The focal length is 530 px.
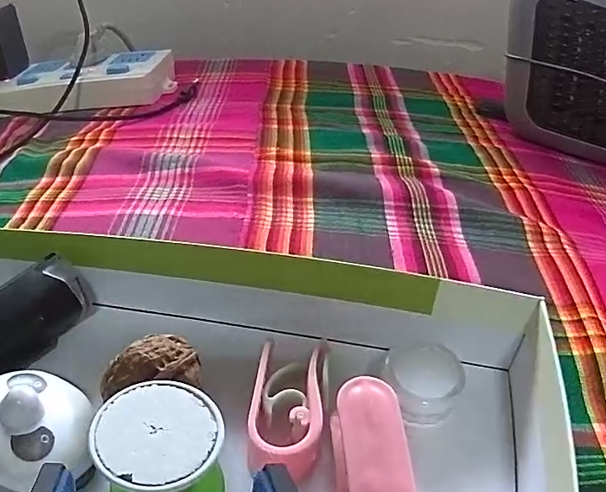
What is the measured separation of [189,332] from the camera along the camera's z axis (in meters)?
0.190

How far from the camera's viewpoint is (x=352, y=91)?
0.420 m

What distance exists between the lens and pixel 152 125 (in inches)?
13.73

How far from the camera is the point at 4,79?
0.397m

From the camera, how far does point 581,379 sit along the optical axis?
188 mm

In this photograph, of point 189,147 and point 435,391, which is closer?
point 435,391

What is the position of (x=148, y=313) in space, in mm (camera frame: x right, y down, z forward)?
(-59, 26, 197)

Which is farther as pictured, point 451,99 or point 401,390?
point 451,99

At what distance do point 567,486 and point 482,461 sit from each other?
0.043m

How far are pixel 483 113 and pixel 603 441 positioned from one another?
0.297m

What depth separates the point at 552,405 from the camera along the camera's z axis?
136mm

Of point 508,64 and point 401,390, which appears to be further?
point 508,64

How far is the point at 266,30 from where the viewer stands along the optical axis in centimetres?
54.7

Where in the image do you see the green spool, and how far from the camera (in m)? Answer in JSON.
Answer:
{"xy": [163, 458], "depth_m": 0.114}

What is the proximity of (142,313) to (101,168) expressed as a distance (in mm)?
136

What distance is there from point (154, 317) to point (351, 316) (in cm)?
7.4

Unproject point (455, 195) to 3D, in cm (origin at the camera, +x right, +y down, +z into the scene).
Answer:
(8.4, -2.9, 28.3)

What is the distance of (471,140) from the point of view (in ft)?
1.176
